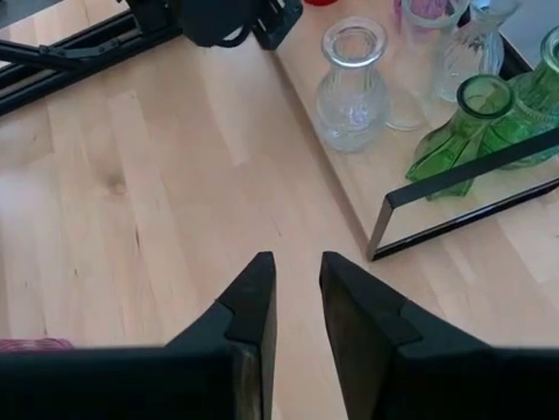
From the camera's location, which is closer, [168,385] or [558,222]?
[168,385]

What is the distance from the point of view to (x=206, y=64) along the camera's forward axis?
0.54m

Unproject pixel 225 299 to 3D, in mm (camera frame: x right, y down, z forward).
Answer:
(-11, 18, 76)

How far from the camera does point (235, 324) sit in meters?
0.07

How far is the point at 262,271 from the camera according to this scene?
0.09 metres

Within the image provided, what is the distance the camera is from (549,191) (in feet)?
1.32

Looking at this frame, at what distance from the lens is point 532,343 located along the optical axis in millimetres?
364

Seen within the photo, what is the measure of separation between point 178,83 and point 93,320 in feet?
1.10

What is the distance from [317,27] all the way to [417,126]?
187 mm

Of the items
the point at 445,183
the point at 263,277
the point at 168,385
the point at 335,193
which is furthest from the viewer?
the point at 335,193

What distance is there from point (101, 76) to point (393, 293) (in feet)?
1.99

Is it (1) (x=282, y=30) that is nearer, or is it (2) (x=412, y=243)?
(1) (x=282, y=30)

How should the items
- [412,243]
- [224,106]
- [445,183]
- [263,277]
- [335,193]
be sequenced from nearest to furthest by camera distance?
[263,277] < [445,183] < [412,243] < [335,193] < [224,106]

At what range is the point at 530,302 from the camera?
376mm

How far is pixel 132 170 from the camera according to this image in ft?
1.61

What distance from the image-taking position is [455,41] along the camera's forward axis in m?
0.33

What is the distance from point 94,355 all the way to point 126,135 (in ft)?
1.74

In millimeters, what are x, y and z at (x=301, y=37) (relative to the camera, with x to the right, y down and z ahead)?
(26, -217, 475)

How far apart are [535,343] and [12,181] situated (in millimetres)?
662

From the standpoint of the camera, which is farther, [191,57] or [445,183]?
[191,57]

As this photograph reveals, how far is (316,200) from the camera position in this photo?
44.2cm

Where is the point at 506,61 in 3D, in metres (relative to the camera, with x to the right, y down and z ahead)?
(0.254, -0.167, 0.436)

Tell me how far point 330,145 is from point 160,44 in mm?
339
